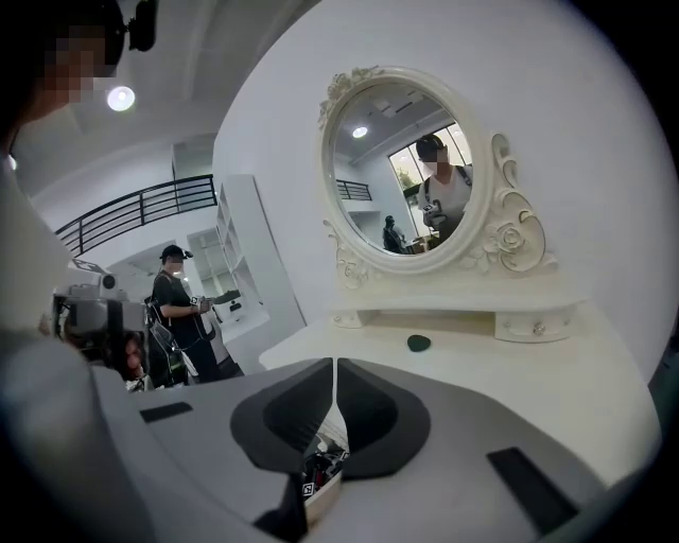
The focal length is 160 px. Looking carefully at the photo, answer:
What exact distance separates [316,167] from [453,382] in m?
0.762

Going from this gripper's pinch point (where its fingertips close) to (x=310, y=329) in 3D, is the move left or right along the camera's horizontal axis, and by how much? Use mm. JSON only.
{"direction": "left", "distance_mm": 112}

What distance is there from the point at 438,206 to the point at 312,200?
0.539 meters

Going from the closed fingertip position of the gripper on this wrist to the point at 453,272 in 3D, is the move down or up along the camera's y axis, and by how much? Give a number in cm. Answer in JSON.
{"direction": "up", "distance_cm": 6.6}

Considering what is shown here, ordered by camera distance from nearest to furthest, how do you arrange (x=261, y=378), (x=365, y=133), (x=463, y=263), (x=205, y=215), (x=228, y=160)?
(x=261, y=378)
(x=463, y=263)
(x=365, y=133)
(x=228, y=160)
(x=205, y=215)

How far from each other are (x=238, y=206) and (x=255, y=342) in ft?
3.284

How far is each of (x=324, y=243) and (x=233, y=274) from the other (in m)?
1.386

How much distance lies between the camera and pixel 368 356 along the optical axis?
38.3 cm

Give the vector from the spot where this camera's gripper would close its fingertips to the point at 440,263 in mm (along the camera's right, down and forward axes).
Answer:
(283, -89, 278)

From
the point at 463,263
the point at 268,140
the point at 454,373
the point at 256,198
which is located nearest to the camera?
the point at 454,373

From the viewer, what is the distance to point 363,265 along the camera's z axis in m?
0.591

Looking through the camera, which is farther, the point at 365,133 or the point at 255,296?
the point at 255,296

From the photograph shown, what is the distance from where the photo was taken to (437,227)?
1.288 ft

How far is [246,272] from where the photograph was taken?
1519 millimetres

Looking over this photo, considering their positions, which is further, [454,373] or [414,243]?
[414,243]

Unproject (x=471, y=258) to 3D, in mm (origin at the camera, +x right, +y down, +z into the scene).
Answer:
(335, -47, 331)

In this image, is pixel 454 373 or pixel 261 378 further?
pixel 454 373

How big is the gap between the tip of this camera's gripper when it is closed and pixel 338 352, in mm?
379

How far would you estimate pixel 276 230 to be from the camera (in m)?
1.108

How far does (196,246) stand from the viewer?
2697 mm

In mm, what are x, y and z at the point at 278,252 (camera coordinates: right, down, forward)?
(-456, -187, 1194)

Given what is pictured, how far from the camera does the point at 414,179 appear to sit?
39.4cm

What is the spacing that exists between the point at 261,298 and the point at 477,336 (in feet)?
3.856

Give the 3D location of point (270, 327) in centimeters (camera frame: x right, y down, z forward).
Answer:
(-48.9, 36.5, 108.9)

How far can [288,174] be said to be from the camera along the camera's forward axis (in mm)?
778

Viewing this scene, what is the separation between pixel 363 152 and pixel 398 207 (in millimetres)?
231

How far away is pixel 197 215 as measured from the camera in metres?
2.372
